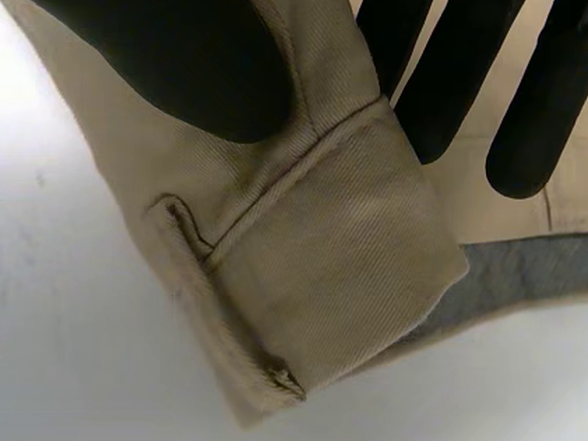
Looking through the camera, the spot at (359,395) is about 22.9 cm away.
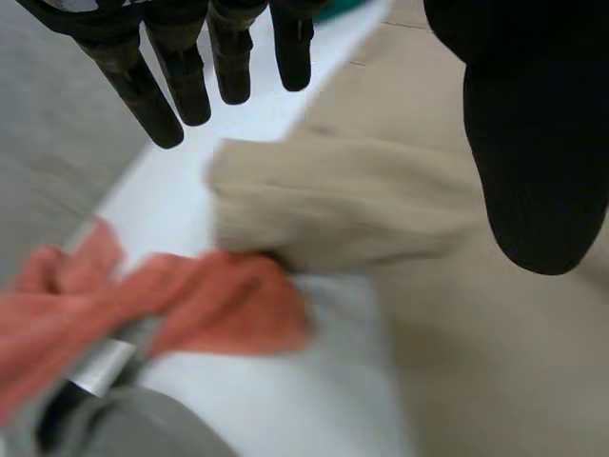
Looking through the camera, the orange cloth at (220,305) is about 30.5 cm away.
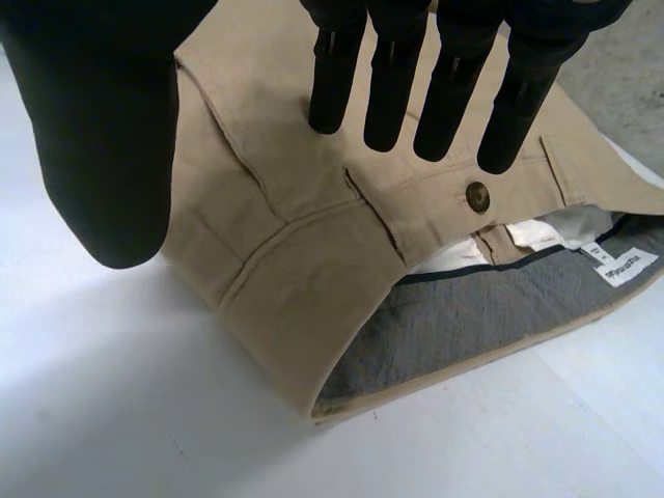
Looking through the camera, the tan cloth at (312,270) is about 18.0 cm away.
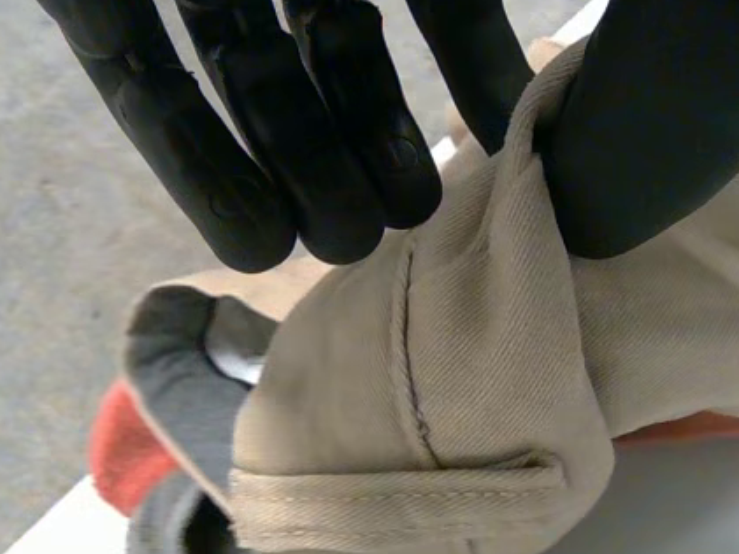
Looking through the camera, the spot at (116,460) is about 35.3 cm away.
